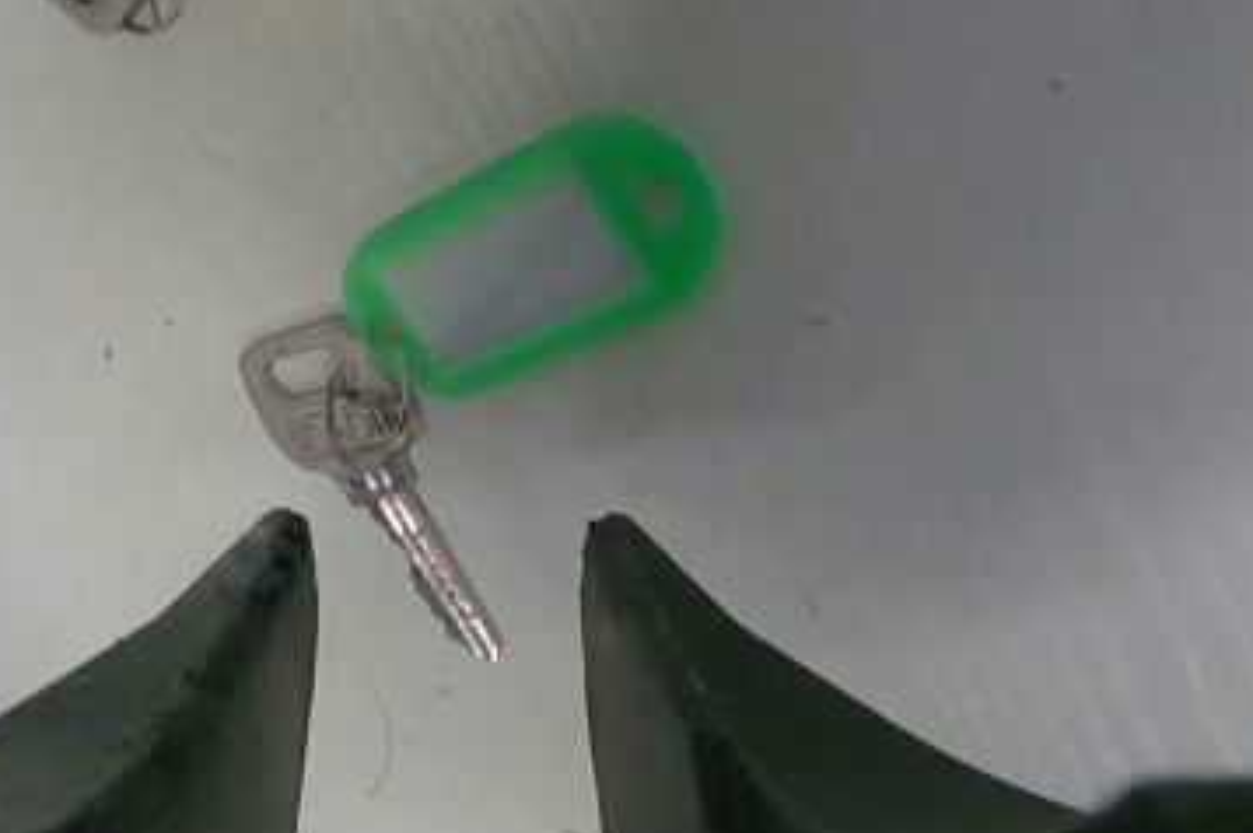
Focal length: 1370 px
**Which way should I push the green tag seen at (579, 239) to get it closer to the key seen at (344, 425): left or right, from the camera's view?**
left

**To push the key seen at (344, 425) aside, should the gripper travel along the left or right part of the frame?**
left

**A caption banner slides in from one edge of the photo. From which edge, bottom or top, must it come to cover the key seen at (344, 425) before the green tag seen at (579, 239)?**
bottom

